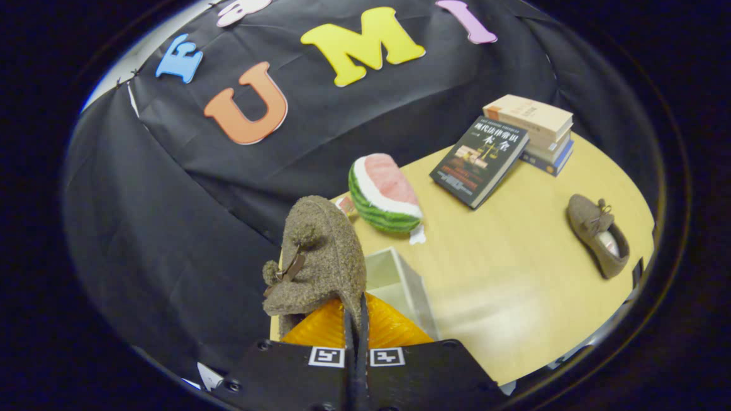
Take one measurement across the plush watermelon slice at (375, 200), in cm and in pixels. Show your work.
Real size ≈ 14.1 cm
Edge pixels: (358, 212), (406, 180)
Size in the image = √((406 - 358)² + (212 - 180)²) = 58 px
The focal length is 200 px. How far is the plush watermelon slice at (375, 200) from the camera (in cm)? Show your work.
Distance = focal length · real size / size in the image = 200 · 14.1 / 58 = 48.6 cm
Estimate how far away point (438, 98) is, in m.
0.611
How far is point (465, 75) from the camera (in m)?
0.539
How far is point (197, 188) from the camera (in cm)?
68.4
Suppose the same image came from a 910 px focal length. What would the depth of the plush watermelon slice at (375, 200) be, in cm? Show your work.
Distance = focal length · real size / size in the image = 910 · 14.1 / 58 = 221.2 cm
